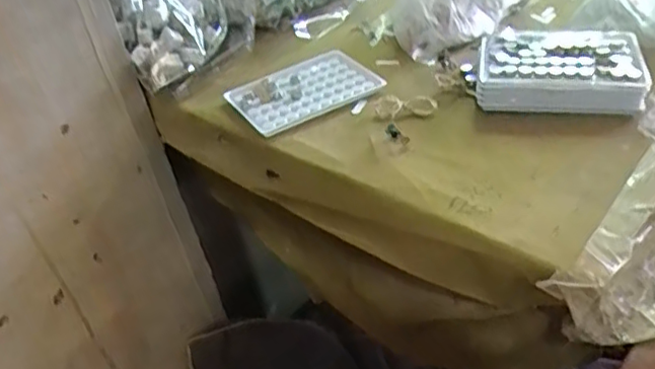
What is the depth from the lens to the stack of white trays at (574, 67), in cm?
54.7
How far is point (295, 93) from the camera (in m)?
0.60
